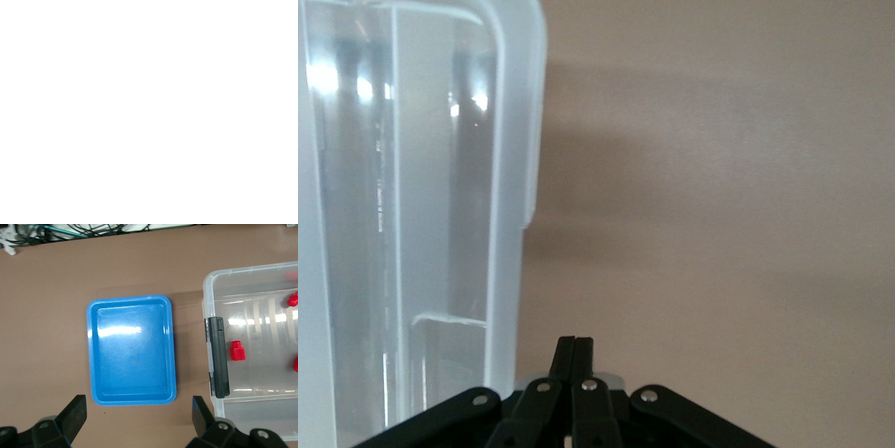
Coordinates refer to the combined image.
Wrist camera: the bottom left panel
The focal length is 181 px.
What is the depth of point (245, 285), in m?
0.484
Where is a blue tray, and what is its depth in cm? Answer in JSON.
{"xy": [90, 354], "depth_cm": 56.7}
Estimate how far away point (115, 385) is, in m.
0.590
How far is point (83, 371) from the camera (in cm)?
59.5
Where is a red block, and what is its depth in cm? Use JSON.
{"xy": [238, 350], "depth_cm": 52.1}
